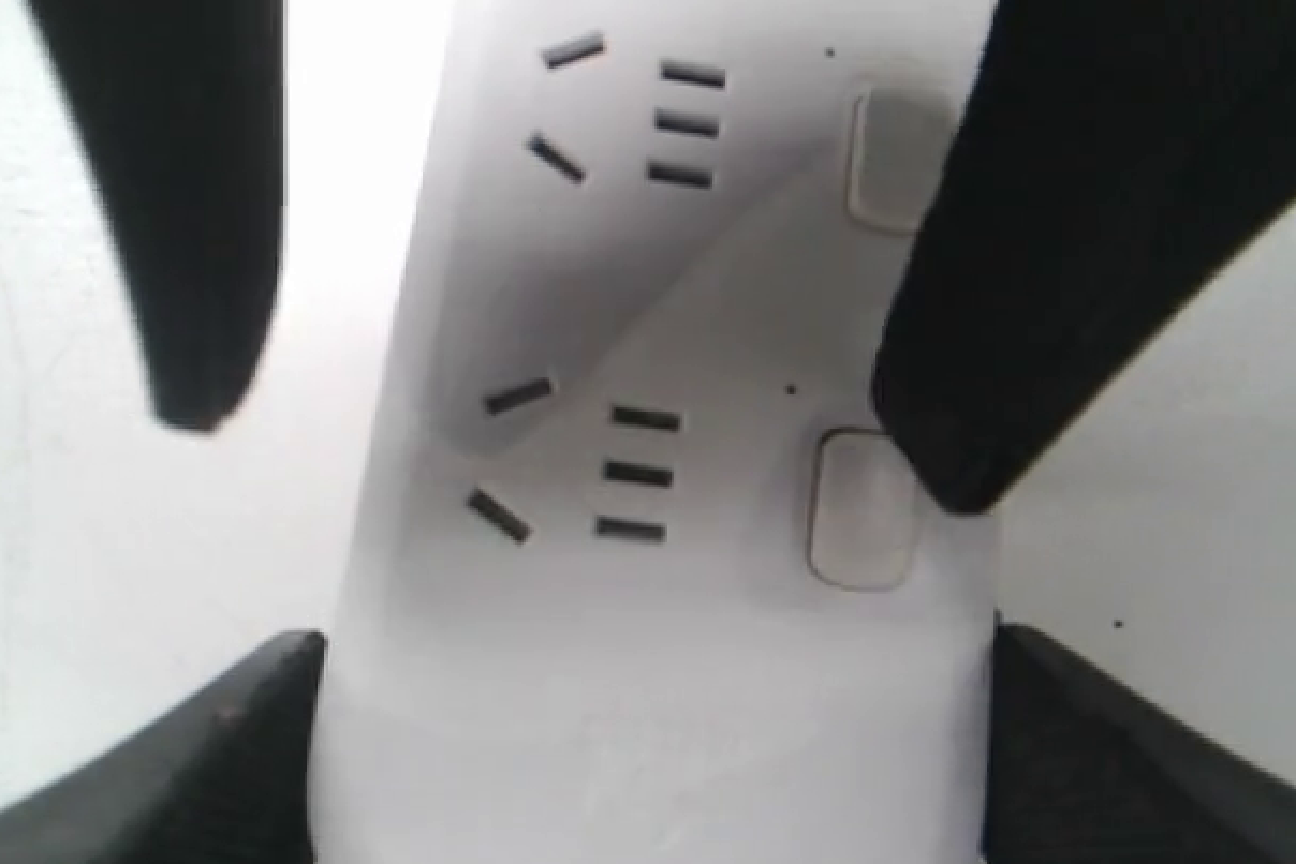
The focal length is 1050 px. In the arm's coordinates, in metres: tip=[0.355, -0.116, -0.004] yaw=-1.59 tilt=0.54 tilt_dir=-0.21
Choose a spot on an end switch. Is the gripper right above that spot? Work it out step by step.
End switch: at (863, 513)
Going straight down, the gripper lands at: (661, 748)
Gap right in the picture ≈ 0.020 m
Gap up in the picture ≈ 0.024 m
Picture right, in the arm's axes = (cos(yaw), sin(yaw)) = (cos(-1.59), sin(-1.59)) = (-0.019, -1.000)
Picture up, in the arm's axes = (-sin(yaw), cos(yaw)) = (1.000, -0.019)
Move = gap right · picture right + gap up · picture up = 0.020 · (-0.019, -1.000) + 0.024 · (1.000, -0.019) = (0.024, -0.020) m
New position = tip + move = (0.355, -0.116) + (0.024, -0.020) = (0.379, -0.136) m
Length of the move = √(0.024² + (-0.020)²) = 0.031 m
Lined up (within 0.02 m)? 0.031 ≥ 0.02, so no
